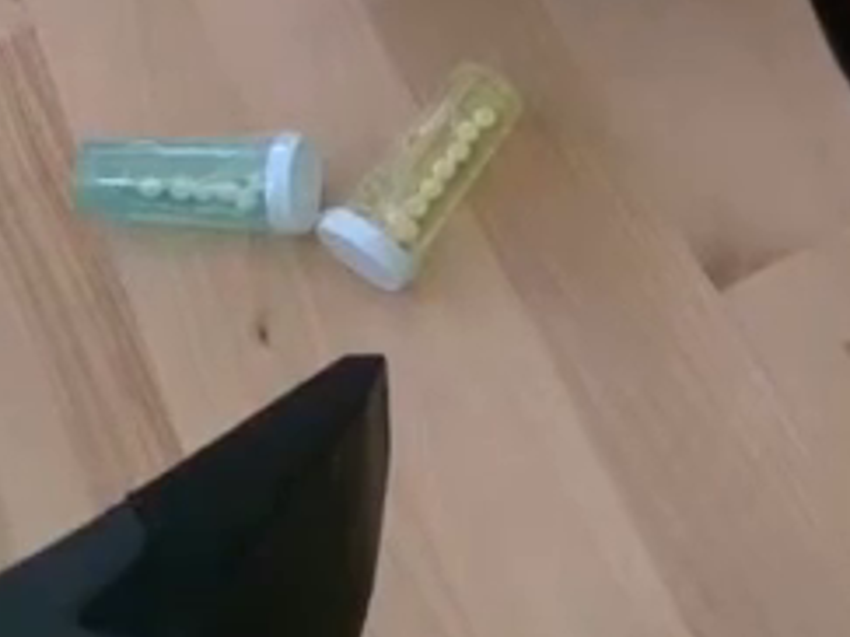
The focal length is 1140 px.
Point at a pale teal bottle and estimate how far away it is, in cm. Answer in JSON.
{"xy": [190, 180], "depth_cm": 29.9}
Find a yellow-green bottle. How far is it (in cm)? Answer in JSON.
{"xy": [431, 162], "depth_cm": 30.4}
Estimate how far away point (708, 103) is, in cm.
32.3
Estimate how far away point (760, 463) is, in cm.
28.1
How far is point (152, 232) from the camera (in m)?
0.317
